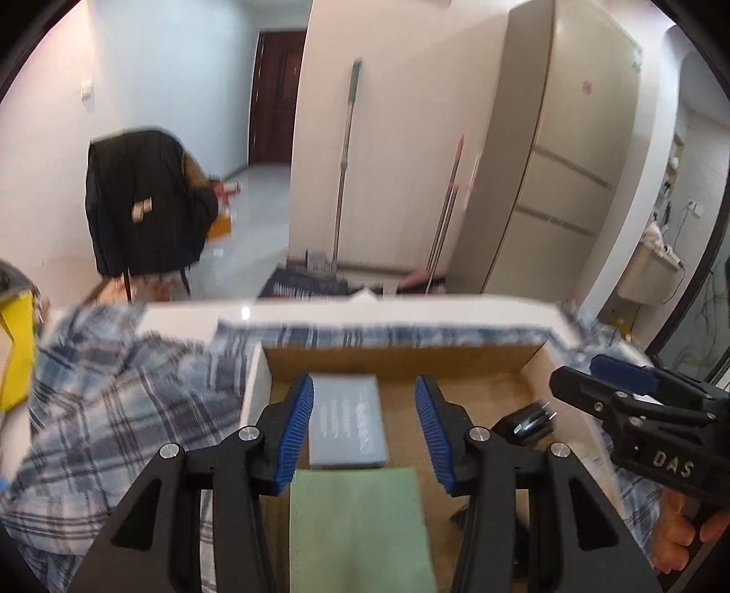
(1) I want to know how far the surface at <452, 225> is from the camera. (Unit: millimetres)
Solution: 1473 millimetres
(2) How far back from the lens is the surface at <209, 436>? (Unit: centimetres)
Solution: 15.5 centimetres
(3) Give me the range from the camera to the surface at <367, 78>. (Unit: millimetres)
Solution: 982 millimetres
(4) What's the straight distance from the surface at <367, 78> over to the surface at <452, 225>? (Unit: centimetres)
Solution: 91.2 centimetres
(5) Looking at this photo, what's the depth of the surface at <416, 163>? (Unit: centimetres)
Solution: 125.6 centimetres
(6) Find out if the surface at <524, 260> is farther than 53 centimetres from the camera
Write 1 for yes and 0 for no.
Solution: 1
